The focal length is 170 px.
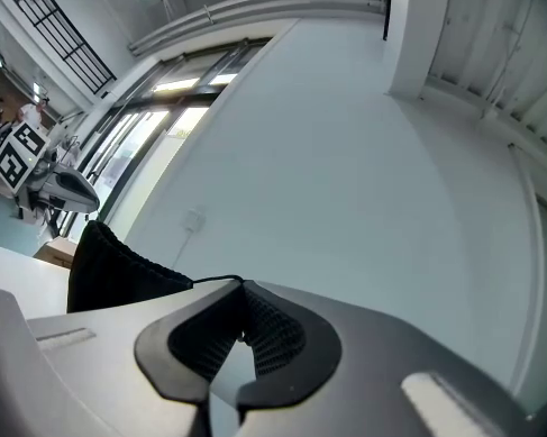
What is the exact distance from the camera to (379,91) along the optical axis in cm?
87.8

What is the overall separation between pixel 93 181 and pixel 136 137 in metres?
0.89

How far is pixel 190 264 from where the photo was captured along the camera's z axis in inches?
27.16

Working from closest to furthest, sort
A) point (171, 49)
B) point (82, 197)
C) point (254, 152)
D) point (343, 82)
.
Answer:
point (82, 197) → point (254, 152) → point (343, 82) → point (171, 49)

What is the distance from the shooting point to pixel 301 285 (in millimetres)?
618

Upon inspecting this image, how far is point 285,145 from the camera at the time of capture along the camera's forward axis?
2.721 ft

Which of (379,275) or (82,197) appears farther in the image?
(379,275)

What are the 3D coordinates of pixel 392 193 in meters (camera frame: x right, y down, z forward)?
(0.519, -0.092, 0.679)

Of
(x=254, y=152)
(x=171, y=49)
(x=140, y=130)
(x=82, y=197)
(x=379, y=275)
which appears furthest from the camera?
(x=171, y=49)

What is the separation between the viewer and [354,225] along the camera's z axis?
26.15 inches

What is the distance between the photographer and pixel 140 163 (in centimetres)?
144.5

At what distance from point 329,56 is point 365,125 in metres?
0.94

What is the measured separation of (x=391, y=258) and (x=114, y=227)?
6.879 ft

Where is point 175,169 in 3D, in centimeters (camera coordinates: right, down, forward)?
(-58.0, -29.0, 87.2)

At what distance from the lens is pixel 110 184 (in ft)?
4.64

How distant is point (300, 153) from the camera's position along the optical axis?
0.80 metres

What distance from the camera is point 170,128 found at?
1.63 m

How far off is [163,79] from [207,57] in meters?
1.13

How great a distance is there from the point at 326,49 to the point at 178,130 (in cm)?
180.6

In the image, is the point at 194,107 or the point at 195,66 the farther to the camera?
the point at 195,66

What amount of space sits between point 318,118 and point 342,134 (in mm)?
170

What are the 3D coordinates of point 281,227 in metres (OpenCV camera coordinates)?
(0.033, 0.037, 0.699)

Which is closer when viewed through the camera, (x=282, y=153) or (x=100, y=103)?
(x=282, y=153)
